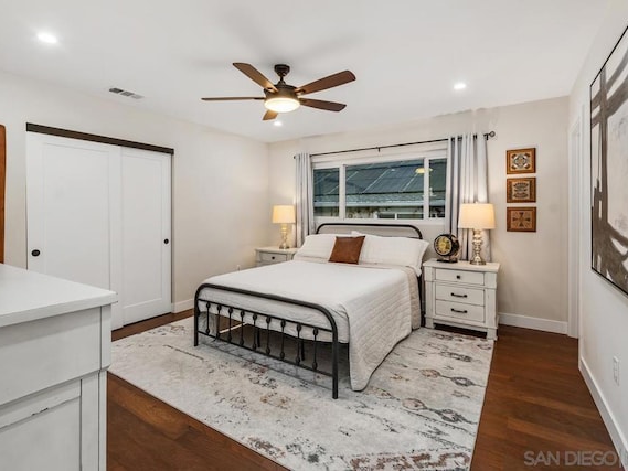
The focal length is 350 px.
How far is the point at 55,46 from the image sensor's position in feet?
8.59

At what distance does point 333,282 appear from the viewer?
3108 mm

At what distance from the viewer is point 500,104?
3875 mm

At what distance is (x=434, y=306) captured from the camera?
3.86 m

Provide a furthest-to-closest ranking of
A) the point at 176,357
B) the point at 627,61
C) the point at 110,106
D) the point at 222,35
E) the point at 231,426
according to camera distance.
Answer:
the point at 110,106
the point at 176,357
the point at 222,35
the point at 231,426
the point at 627,61

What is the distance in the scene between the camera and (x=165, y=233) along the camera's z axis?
439cm

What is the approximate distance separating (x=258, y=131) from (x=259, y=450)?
4.25 m

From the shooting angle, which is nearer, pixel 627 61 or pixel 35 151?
pixel 627 61

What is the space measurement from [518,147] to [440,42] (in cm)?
193

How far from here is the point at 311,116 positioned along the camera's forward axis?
4359 mm

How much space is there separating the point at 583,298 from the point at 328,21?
2.81 meters

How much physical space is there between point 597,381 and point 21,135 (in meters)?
4.99

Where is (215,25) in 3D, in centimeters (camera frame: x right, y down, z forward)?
(-67, -143, 235)

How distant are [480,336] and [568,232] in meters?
1.40

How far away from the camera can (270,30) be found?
240 centimetres

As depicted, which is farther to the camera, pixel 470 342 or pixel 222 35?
pixel 470 342

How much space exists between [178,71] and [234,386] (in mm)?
2686

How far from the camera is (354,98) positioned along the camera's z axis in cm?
371

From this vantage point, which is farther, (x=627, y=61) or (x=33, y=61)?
(x=33, y=61)

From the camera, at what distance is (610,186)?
1.87m

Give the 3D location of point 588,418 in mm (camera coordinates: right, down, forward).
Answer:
(1698, 1132, 2143)

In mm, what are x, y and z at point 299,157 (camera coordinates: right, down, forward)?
(-224, -1224, 5398)

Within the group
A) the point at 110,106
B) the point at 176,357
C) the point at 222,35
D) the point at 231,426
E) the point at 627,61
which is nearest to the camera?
the point at 627,61
